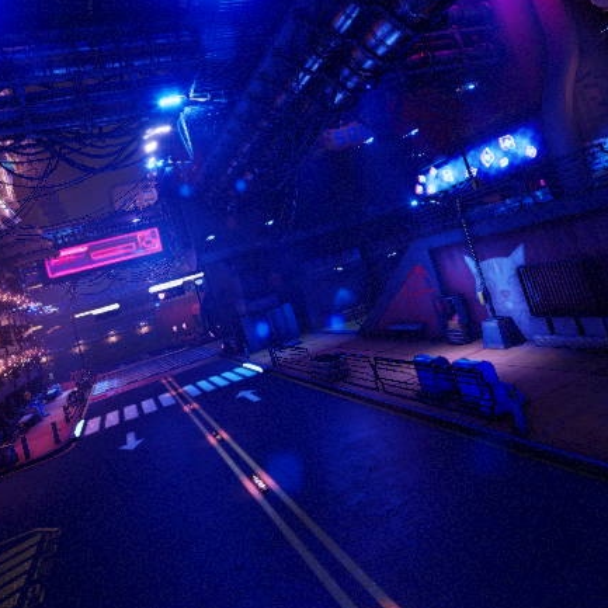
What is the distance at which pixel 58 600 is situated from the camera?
30.7ft

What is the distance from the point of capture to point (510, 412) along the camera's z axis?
12099 mm

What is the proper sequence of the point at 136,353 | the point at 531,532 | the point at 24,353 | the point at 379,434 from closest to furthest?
1. the point at 531,532
2. the point at 379,434
3. the point at 24,353
4. the point at 136,353

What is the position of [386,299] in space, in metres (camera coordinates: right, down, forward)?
(4.28, -0.38, 24.93)

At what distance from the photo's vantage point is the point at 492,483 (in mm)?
9779

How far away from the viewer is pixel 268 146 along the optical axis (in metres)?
20.8

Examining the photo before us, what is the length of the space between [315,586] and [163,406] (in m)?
18.3

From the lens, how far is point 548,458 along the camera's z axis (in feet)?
33.4

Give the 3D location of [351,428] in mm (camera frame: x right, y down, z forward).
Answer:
(1330, 3660, 14434)

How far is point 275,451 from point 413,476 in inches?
188

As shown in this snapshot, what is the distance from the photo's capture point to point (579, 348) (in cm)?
1565

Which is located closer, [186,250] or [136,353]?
[186,250]

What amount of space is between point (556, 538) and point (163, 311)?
69.4m

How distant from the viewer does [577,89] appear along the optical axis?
89.4 ft

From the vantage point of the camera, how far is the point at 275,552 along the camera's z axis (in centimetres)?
922

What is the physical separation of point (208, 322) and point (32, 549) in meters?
44.0

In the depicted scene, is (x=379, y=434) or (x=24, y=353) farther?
(x=24, y=353)

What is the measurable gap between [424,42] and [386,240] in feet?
44.4

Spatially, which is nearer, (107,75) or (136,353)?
(107,75)

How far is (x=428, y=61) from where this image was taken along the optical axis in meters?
26.2

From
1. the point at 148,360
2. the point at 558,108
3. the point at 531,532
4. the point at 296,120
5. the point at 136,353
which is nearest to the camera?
the point at 531,532

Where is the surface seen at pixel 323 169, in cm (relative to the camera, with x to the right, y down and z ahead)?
(155, -1157, 3749)

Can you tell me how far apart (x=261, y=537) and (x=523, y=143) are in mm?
28705
